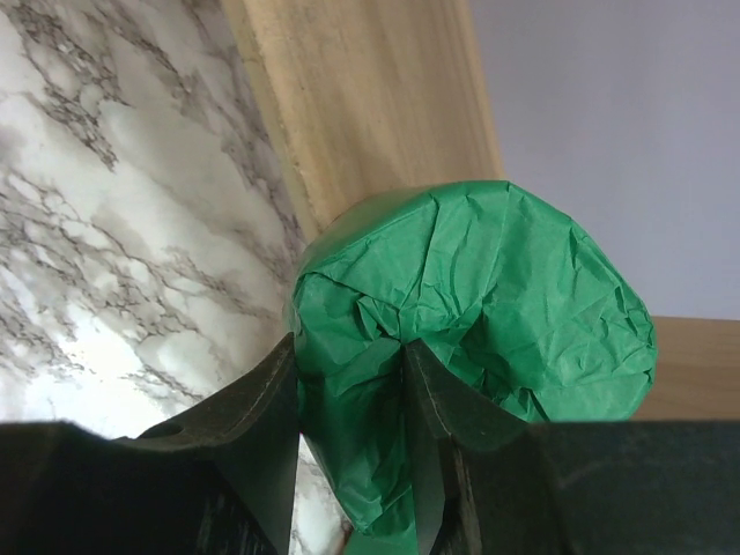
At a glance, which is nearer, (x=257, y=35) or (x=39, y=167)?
(x=257, y=35)

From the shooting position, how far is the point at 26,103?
32.2cm

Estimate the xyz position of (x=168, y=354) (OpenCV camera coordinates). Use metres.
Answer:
(-0.178, 0.065, 0.393)

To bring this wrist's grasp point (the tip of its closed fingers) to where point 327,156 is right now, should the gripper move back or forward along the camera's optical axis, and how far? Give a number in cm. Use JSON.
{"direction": "forward", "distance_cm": 9.3}

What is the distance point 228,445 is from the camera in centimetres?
6.0

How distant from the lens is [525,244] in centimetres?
13.4

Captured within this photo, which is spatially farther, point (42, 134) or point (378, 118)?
point (42, 134)

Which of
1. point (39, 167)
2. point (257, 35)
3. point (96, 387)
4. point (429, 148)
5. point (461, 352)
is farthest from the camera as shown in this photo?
point (96, 387)

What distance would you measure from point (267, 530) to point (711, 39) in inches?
18.00

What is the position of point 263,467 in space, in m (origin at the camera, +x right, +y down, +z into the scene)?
(-0.019, 0.032, 0.076)

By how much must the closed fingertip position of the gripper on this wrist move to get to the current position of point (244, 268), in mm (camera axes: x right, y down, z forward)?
(-120, -31, 294)

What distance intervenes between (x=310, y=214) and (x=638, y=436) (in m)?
0.21

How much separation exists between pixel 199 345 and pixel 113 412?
8.5 cm

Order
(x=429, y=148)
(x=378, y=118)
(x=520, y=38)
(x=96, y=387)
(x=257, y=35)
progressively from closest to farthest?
(x=257, y=35), (x=378, y=118), (x=429, y=148), (x=96, y=387), (x=520, y=38)

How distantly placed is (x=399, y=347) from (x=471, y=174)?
0.24 m

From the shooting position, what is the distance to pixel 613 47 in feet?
1.27

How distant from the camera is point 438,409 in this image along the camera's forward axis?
0.08 m

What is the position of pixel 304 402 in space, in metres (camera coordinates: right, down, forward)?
(-0.018, 0.032, 0.118)

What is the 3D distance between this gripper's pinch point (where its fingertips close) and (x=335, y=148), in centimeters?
13.4

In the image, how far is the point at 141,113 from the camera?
0.38 meters

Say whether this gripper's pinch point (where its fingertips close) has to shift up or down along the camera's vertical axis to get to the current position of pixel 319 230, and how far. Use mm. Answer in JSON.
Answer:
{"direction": "up", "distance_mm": 46}

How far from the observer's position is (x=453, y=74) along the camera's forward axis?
0.32 m

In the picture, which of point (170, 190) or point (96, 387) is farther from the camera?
point (170, 190)

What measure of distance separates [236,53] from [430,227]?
0.40 m

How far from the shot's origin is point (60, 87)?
13.25 inches

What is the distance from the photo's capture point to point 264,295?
45.9 centimetres

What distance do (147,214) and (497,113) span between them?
36.1 cm
